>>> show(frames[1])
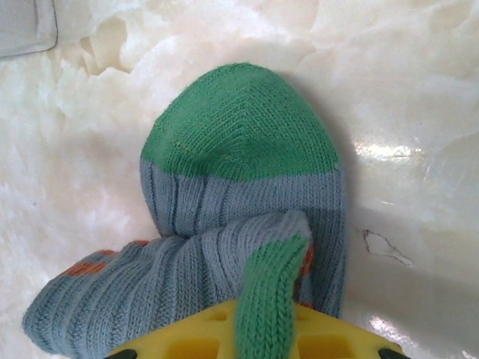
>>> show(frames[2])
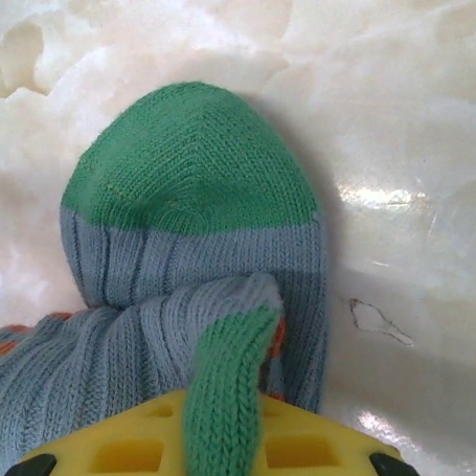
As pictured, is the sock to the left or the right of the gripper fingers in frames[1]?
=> left
